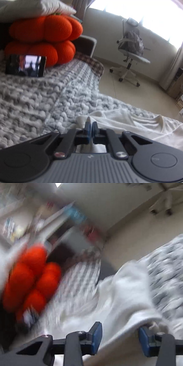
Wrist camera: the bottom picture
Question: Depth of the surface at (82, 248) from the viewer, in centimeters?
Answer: 85.9 centimeters

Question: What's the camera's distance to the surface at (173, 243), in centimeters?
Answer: 24.0 centimeters

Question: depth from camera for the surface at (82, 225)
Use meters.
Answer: 2.098 meters

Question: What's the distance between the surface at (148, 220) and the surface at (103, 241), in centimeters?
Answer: 77.0 centimeters

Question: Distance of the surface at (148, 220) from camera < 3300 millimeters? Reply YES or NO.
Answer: YES

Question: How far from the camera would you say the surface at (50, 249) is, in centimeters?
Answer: 87.4 centimeters

